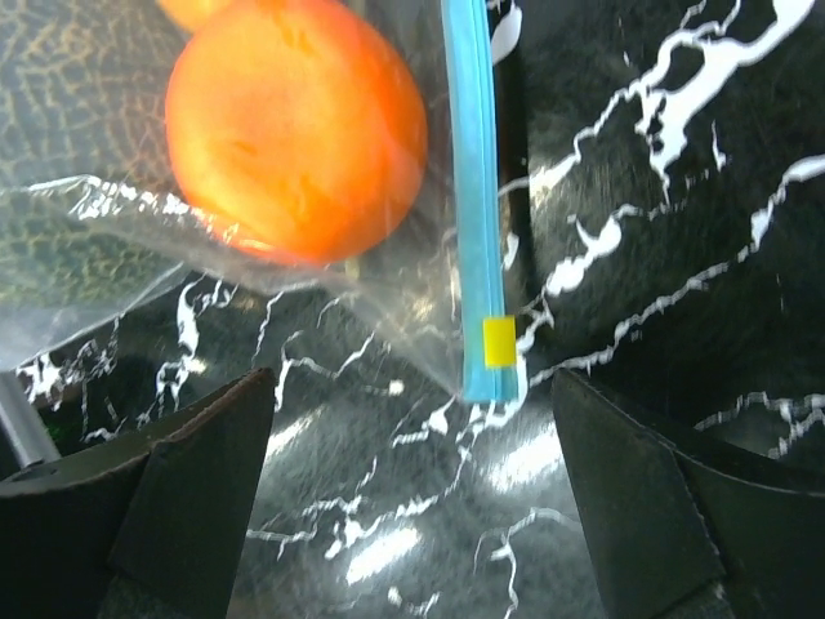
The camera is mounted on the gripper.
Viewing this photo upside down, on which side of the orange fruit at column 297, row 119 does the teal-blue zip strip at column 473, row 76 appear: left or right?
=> left
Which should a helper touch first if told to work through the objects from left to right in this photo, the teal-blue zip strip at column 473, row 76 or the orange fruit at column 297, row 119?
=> the orange fruit
